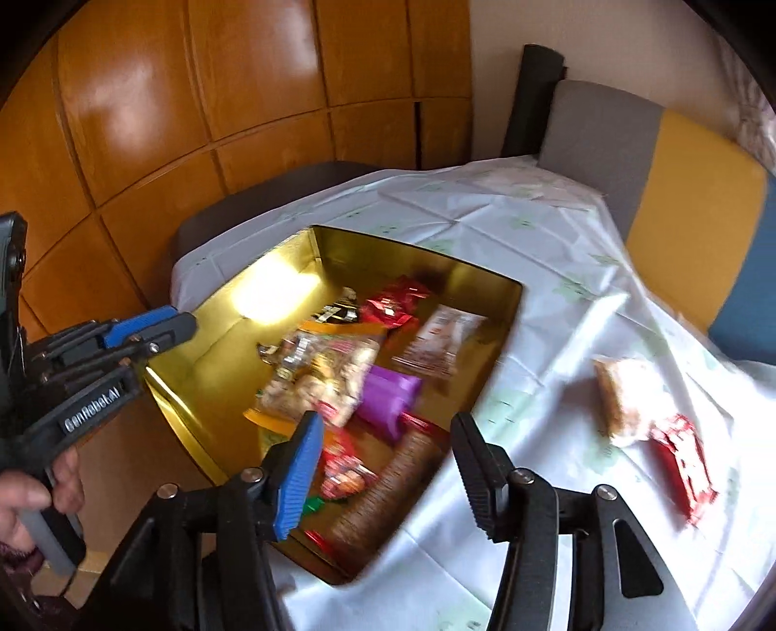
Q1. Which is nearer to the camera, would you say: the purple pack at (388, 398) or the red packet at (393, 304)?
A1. the purple pack

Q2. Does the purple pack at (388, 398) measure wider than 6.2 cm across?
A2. nope

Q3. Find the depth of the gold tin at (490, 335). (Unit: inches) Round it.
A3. approximately 11 in

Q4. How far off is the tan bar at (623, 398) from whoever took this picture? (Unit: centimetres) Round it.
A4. approximately 19 cm

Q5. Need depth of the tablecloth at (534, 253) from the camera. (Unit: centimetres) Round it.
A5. approximately 36 cm

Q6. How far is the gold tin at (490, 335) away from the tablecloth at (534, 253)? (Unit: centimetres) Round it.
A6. approximately 18 cm

